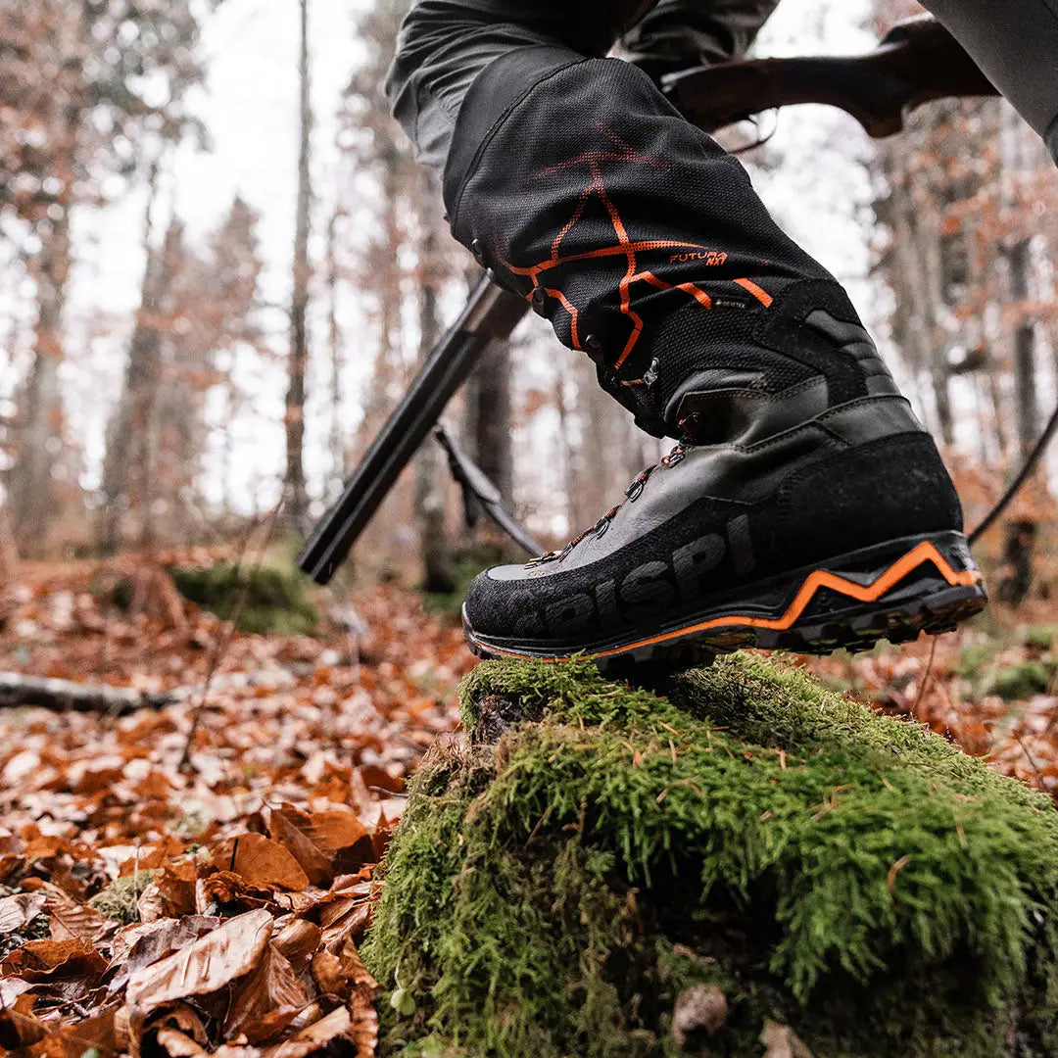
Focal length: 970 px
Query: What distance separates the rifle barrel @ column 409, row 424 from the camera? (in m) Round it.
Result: That's 1.02 m.
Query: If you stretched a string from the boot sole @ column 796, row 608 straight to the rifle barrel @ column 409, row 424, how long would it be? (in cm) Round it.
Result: 55 cm
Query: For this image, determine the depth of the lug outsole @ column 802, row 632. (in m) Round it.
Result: The depth is 0.57 m.
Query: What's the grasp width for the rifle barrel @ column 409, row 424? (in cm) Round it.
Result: Maybe 4 cm.
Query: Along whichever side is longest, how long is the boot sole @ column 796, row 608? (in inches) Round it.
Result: Looks like 12 in.
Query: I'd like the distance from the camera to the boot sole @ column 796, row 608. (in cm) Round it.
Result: Looks like 58 cm.
